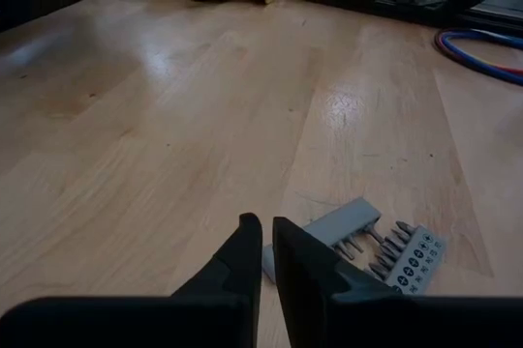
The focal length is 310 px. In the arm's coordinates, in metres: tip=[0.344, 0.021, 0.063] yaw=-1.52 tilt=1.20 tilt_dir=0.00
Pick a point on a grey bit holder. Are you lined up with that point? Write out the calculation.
Grey bit holder: at (354, 217)
Going straight down, the gripper lands at: (238, 314)
Error right in the picture: about 0.072 m
Error up in the picture: about 0.060 m
Picture right, in the arm's axes = (cos(yaw), sin(yaw)) = (cos(-1.52), sin(-1.52)) = (0.051, -0.999)
Picture up, in the arm's axes = (-sin(yaw), cos(yaw)) = (0.999, 0.051)
Move = error right * picture right + error up * picture up = 0.072 * (0.051, -0.999) + 0.060 * (0.999, 0.051) = (0.064, -0.069) m
New position = tip + move = (0.344, 0.021) + (0.064, -0.069) = (0.408, -0.048) m
Length of the move = sqrt(0.064^2 + (-0.069)^2) = 0.094 m
Lined up (within 0.02 m)? 0.094 >= 0.02, so no
